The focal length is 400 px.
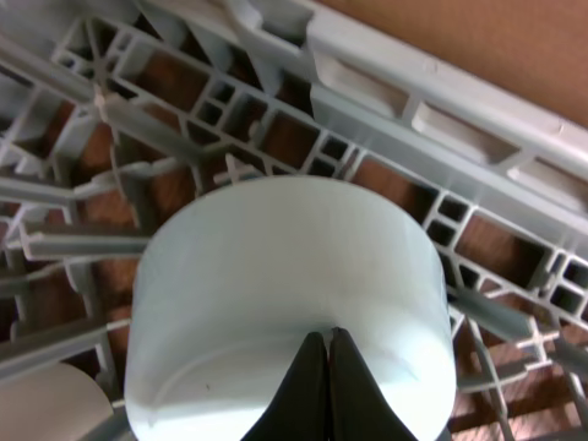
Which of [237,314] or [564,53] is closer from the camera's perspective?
[237,314]

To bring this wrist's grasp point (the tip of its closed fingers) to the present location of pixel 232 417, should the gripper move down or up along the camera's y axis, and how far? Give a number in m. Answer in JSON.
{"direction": "down", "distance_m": 0.020}

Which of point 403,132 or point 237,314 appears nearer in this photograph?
point 237,314

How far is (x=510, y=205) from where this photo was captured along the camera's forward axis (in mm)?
163

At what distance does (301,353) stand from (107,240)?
12.6 cm

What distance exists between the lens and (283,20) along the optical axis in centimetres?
13.6

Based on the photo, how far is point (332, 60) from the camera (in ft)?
0.488

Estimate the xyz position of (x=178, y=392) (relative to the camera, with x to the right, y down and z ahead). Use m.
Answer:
(-0.031, 0.046, 0.109)

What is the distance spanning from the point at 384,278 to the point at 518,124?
60mm

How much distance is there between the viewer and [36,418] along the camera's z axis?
6.75 inches

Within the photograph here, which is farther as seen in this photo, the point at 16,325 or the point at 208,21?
the point at 16,325

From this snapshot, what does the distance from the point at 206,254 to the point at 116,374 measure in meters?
0.141

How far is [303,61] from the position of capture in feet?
0.485

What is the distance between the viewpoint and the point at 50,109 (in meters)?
0.235

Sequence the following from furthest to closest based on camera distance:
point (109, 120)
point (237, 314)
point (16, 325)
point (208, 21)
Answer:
point (16, 325) > point (208, 21) > point (109, 120) > point (237, 314)

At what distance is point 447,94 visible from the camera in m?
0.115

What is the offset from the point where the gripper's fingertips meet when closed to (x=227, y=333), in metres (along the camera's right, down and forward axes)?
(-0.023, -0.005, 0.009)

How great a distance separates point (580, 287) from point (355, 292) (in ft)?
0.468

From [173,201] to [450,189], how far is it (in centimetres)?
14.6

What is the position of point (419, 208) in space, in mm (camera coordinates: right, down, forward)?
(67, -6, 207)

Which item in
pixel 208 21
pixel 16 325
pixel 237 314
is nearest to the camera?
pixel 237 314

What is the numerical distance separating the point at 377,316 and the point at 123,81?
0.194 metres

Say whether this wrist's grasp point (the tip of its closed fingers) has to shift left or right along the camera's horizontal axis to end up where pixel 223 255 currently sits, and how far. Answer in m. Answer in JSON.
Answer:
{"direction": "left", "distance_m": 0.026}

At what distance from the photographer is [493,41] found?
173 millimetres

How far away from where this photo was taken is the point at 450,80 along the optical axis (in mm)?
114

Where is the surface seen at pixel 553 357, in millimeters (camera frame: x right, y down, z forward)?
(123, 65, 180)

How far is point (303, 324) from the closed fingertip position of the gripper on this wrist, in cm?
1.1
